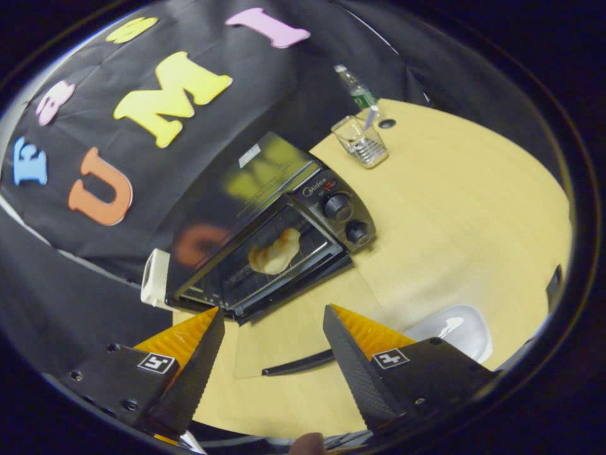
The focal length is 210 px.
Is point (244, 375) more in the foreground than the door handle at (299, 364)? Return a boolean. False
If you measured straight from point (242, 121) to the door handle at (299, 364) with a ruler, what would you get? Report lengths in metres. Roughly 0.742 metres.
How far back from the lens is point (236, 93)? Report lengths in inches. Roughly 19.8 inches.
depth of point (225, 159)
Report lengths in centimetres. Roughly 62.7 centimetres.
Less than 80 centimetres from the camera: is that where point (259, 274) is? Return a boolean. True
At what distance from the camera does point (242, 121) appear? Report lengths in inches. Roughly 22.5 inches.
